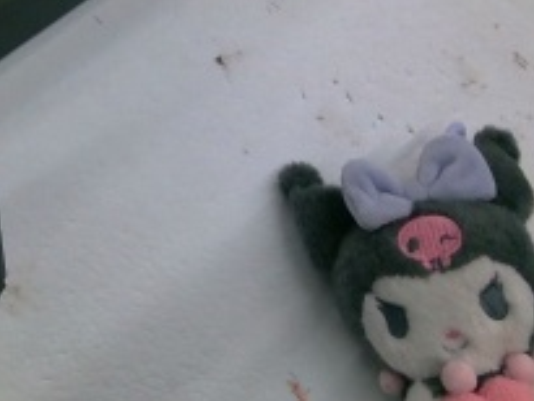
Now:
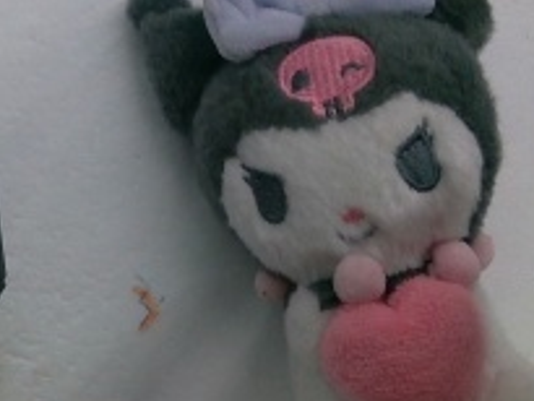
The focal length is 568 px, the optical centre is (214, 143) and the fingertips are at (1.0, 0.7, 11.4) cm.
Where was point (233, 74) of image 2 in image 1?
[367, 238]
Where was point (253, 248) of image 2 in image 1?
[383, 354]
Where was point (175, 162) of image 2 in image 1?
[313, 289]
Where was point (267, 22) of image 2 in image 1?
[387, 204]
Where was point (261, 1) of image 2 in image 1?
[380, 188]
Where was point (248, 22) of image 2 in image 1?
[375, 204]
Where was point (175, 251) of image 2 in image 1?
[316, 354]
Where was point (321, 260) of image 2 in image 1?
[432, 363]
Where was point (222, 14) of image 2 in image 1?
[358, 198]
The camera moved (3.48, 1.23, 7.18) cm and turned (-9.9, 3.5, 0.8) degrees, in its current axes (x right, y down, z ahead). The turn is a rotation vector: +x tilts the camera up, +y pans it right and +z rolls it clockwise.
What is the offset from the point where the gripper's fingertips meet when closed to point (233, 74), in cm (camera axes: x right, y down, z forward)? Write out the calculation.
Same point in image 1: (367, 238)
Lens distortion: small
Without the rotation = (367, 238) rotated by (9.9, -3.5, -0.8) degrees = (329, 136)
Disparity in x = 329 − 233 = 96 px
Pixels from centre = 329 − 214 = 115 px
Depth = (focal length × move right − pixels from centre × move ahead) ÷ disparity = (568 × 3.48 − 115 × 7.18) ÷ 96 = (1976.64 − 825.7) ÷ 96 = 1150.94 ÷ 96 = 12.0 cm
Right of the camera = (x − centre x) × depth ÷ focal length = (233 − 214) × 12.0 ÷ 568 = 0.4 cm
Down from the camera = (y − centre y) × depth ÷ focal length = (74 − 143) × 12.0 ÷ 568 = -1.5 cm
Offset = (right, down, depth) − fingertips = (0.4, -1.5, 12.0) − (1.0, 0.7, 11.4) = (-0.6, -2.2, 0.6) cm
Between the fingers? no
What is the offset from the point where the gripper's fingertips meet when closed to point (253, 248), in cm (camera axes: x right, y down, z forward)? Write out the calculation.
Same point in image 1: (383, 354)
Lens distortion: small
Without the rotation = (383, 354) rotated by (9.9, -3.5, -0.8) degrees = (341, 244)
Disparity in x = 341 − 253 = 88 px
Pixels from centre = 341 − 214 = 127 px
Depth = (focal length × move right − pixels from centre × move ahead) ÷ disparity = (568 × 3.48 − 127 × 7.18) ÷ 88 = (1976.64 − 911.86) ÷ 88 = 1064.78 ÷ 88 = 12.1 cm
Right of the camera = (x − centre x) × depth ÷ focal length = (253 − 214) × 12.1 ÷ 568 = 0.8 cm
Down from the camera = (y − centre y) × depth ÷ focal length = (248 − 143) × 12.1 ÷ 568 = 2.2 cm
Offset = (right, down, depth) − fingertips = (0.8, 2.2, 12.1) − (1.0, 0.7, 11.4) = (-0.2, 1.5, 0.7) cm
Between the fingers? maybe
